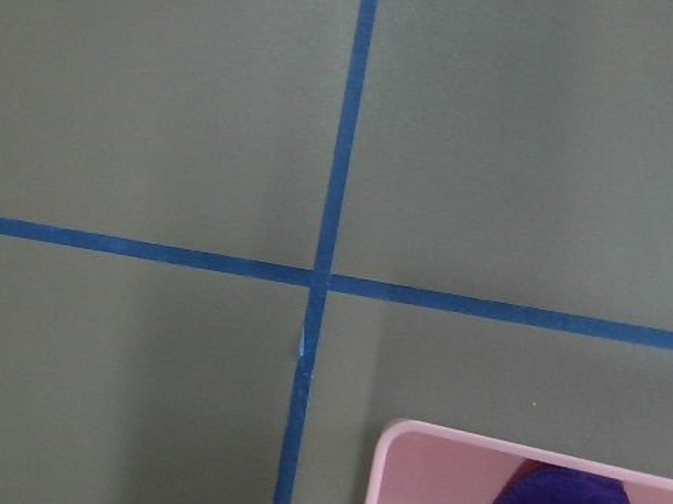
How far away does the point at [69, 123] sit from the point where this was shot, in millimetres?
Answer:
roughly 377 mm
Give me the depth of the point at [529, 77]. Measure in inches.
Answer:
roughly 14.8 in
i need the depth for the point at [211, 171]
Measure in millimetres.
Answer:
roughly 371 mm
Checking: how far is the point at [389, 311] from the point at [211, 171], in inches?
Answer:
roughly 5.2 in
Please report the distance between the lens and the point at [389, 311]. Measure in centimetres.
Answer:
roughly 35.9 cm
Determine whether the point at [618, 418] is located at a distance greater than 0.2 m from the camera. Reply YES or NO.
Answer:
YES
